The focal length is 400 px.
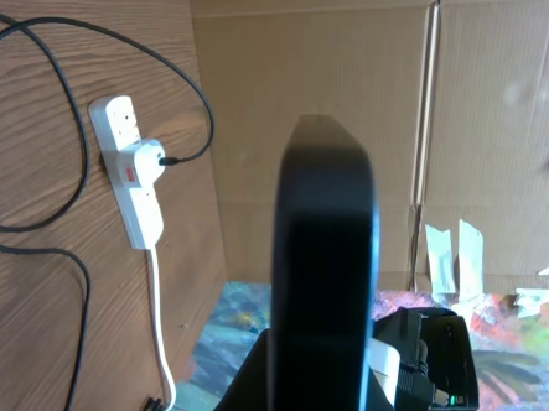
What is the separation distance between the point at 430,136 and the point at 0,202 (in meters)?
0.69

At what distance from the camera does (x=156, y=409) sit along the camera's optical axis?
0.60m

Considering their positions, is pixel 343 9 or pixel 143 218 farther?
pixel 343 9

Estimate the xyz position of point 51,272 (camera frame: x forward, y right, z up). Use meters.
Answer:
(0.411, -0.224, -0.068)

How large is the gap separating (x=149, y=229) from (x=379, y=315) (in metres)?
0.62

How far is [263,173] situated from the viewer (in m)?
0.86

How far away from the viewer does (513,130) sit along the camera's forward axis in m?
0.73

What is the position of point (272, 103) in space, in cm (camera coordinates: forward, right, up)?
(78.8, -0.4, 19.9)

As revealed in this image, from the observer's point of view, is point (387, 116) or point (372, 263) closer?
point (372, 263)

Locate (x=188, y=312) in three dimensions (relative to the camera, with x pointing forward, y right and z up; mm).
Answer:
(752, -158, -199)

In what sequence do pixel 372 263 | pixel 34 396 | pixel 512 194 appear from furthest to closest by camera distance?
pixel 512 194 → pixel 34 396 → pixel 372 263

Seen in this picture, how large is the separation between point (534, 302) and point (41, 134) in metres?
0.99

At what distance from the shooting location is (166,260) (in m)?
0.66

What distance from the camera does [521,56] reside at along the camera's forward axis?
26.76 inches

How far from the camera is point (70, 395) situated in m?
0.44

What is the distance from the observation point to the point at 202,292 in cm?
82.2

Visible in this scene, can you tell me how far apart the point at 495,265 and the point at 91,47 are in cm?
85.2

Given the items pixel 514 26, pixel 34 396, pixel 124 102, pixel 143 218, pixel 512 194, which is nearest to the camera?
pixel 34 396

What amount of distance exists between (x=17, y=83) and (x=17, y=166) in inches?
2.93

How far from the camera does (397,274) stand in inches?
35.52

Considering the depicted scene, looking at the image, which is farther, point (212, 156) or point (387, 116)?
point (212, 156)

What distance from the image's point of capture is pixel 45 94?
1.313 ft

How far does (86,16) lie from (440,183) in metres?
0.67
